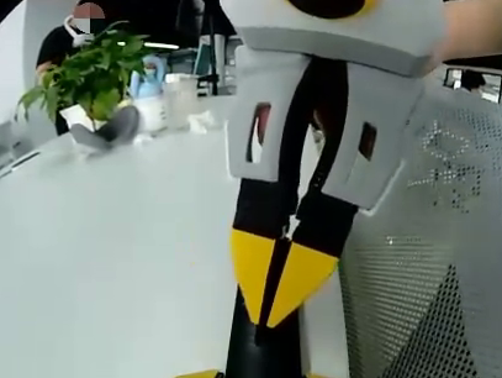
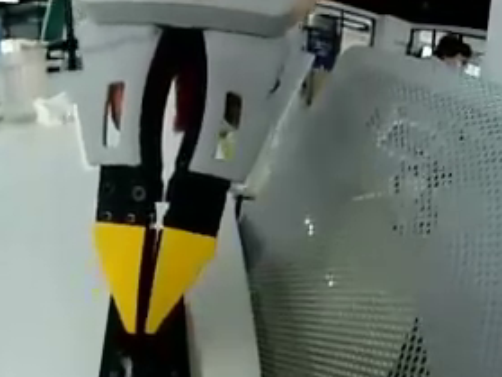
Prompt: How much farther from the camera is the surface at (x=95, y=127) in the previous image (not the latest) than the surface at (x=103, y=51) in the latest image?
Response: 43.7 cm.

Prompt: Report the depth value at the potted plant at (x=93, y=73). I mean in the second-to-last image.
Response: 49.2 cm.

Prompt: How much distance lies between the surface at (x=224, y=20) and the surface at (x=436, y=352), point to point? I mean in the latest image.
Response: 14.4 cm.

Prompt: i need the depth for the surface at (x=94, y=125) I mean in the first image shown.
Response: 56.9 cm.

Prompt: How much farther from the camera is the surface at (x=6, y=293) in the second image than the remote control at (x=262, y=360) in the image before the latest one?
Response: 7.2 cm.

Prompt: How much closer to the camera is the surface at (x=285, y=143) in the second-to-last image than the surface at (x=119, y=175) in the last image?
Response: 2.9 cm.

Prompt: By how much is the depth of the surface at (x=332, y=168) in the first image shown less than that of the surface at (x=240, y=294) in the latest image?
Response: 11.1 cm.

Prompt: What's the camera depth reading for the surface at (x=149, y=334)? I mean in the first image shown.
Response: 13.5 cm.

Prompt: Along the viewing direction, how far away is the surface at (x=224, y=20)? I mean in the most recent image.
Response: 13.2 cm.

